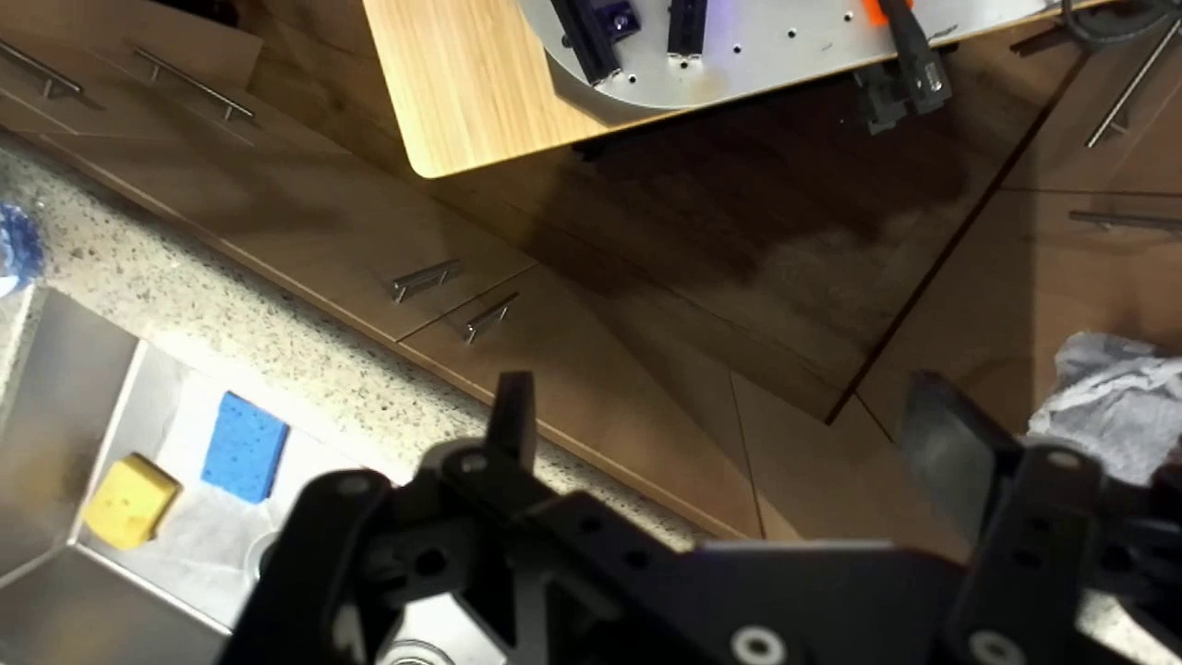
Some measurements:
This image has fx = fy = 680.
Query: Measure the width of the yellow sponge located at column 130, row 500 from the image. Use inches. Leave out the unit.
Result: 3.2
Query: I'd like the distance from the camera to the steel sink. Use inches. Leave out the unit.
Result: 26.7
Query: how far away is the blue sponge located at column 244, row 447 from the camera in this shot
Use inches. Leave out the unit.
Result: 29.1
